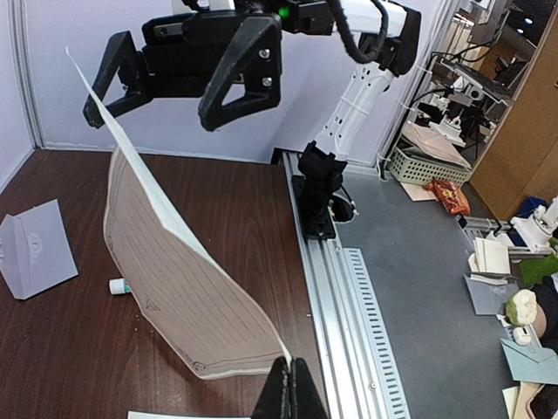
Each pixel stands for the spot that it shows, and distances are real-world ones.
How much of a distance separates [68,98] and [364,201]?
2.689 feet

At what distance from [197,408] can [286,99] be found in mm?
669

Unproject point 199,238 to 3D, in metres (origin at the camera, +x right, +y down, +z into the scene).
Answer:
(-0.161, 0.037, 0.522)

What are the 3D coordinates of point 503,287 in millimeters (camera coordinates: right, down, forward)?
(547, 174, 591)

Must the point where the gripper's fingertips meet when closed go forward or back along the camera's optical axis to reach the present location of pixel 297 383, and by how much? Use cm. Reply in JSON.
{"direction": "back", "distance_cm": 1.9}

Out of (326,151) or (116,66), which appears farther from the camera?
(326,151)

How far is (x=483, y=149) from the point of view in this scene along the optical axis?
8.335 feet

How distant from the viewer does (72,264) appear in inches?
16.12

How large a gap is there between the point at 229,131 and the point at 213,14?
1.880 ft

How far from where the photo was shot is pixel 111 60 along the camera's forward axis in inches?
6.36

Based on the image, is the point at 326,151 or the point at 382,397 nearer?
the point at 382,397

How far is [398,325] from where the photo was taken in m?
0.477

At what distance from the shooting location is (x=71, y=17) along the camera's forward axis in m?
0.437

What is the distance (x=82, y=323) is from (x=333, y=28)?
523 millimetres

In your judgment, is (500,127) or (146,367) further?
(500,127)

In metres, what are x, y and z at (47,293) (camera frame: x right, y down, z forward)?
(-0.391, 0.123, 0.359)

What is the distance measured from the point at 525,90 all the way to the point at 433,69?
244.7 centimetres

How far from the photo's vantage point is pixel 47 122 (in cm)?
60.0

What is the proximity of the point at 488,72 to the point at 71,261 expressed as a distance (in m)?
4.058

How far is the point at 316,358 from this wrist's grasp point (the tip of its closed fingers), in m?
0.355

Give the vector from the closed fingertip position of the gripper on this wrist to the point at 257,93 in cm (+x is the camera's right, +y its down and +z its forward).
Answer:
(-2.1, -13.8, 9.4)

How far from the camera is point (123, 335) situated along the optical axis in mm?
359

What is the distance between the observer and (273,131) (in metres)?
0.751

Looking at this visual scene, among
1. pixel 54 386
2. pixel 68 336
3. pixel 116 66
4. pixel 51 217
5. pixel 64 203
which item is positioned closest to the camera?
pixel 116 66

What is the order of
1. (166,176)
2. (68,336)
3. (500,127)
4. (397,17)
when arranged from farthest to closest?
(500,127) > (166,176) > (397,17) > (68,336)

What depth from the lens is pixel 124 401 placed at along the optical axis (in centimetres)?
29.5

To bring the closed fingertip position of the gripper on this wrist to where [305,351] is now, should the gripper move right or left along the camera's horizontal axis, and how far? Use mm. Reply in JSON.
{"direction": "right", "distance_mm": 27}
